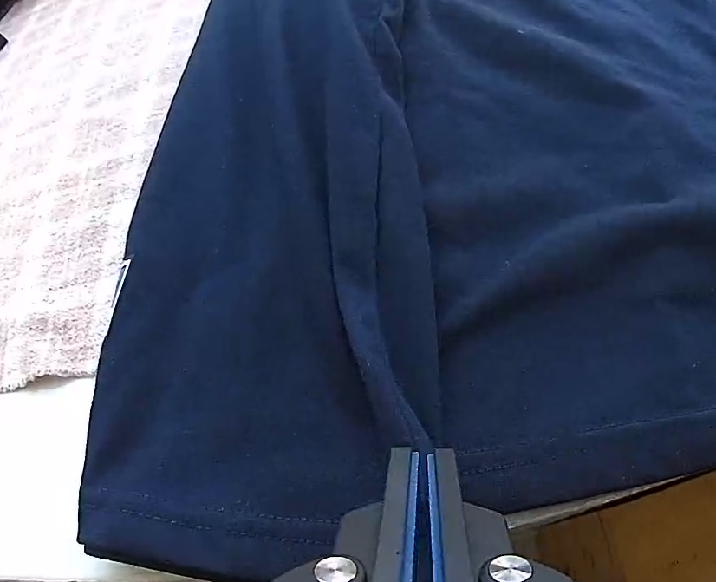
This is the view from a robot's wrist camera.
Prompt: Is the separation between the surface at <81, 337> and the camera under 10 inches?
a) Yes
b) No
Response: a) Yes

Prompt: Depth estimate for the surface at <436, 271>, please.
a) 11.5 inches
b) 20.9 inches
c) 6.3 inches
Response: c) 6.3 inches

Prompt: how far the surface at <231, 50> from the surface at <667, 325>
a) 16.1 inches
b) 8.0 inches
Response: b) 8.0 inches

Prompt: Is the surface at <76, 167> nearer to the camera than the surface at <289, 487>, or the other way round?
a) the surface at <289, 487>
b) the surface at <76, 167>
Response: a) the surface at <289, 487>

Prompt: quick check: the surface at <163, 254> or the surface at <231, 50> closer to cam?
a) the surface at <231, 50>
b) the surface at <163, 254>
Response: b) the surface at <163, 254>

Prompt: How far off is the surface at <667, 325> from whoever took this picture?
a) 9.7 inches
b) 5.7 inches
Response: b) 5.7 inches

